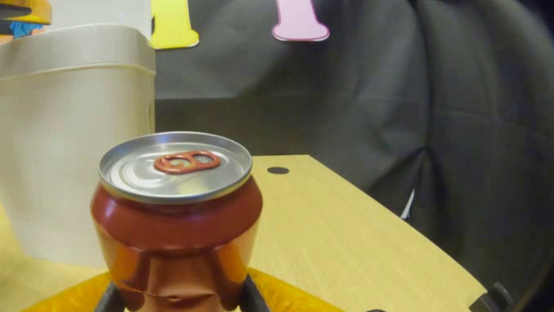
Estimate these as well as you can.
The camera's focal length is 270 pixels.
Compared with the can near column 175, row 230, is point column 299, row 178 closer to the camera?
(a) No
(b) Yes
(a)
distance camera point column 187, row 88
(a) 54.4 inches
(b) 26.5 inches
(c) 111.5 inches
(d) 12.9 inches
(b)
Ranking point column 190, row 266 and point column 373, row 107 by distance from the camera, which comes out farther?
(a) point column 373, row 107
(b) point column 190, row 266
(a)
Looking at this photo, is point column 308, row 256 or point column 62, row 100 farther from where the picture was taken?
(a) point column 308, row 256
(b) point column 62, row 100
(a)
